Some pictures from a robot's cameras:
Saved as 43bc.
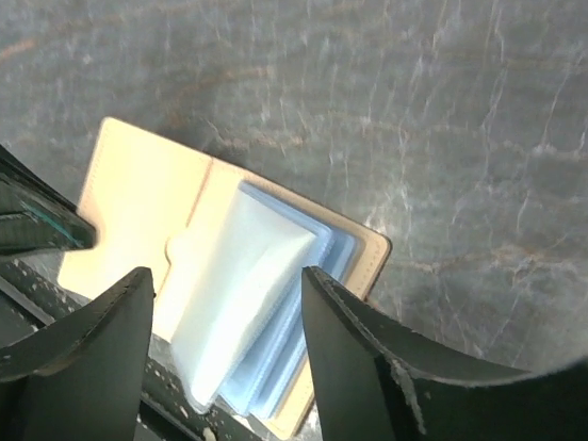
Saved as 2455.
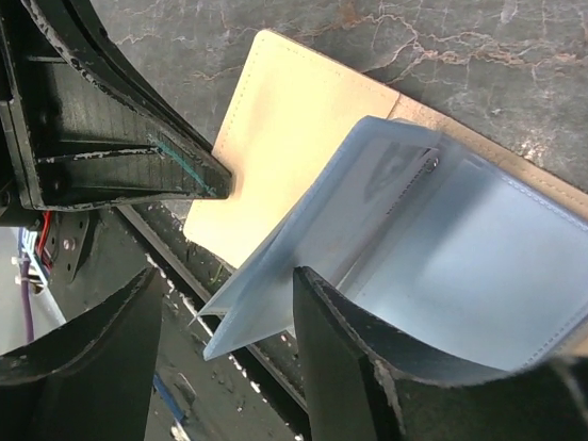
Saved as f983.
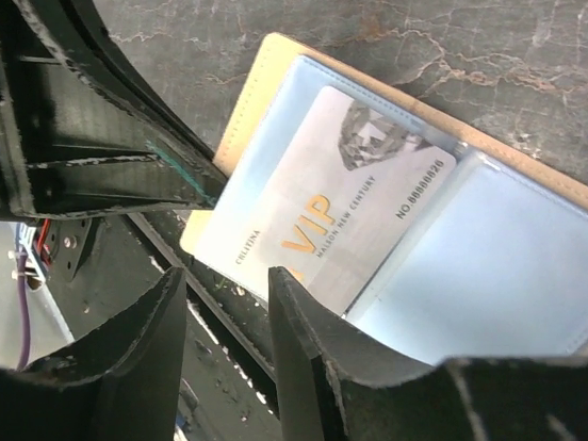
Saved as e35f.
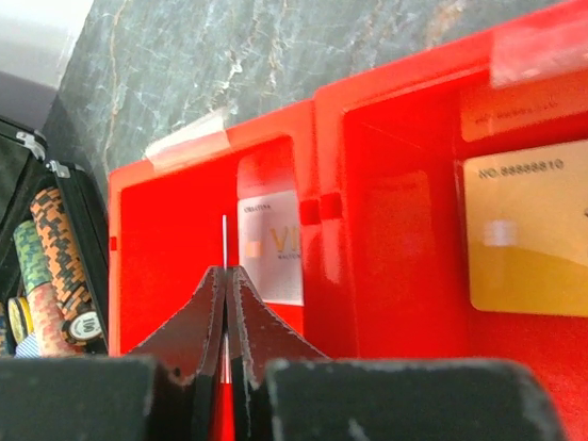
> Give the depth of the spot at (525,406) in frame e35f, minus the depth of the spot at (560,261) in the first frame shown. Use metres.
-0.141 m
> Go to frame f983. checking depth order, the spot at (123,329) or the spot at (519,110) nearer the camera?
the spot at (123,329)
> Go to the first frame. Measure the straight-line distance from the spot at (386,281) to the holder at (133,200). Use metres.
0.132 m
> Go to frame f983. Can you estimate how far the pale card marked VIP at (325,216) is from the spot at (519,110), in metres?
0.073 m
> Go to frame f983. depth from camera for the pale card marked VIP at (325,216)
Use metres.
0.180 m
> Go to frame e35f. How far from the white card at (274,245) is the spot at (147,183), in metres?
0.072 m
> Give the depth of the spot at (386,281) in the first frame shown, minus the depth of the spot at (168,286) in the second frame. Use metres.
-0.075 m
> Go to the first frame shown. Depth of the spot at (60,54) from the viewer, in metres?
0.331 m
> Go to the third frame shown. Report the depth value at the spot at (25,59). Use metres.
0.142 m
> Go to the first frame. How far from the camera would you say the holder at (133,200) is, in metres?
0.234 m
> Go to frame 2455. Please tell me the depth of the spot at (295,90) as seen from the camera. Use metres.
0.185 m
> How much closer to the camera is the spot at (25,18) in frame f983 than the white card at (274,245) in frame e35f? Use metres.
0.093 m
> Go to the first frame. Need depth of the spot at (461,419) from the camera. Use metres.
0.051 m
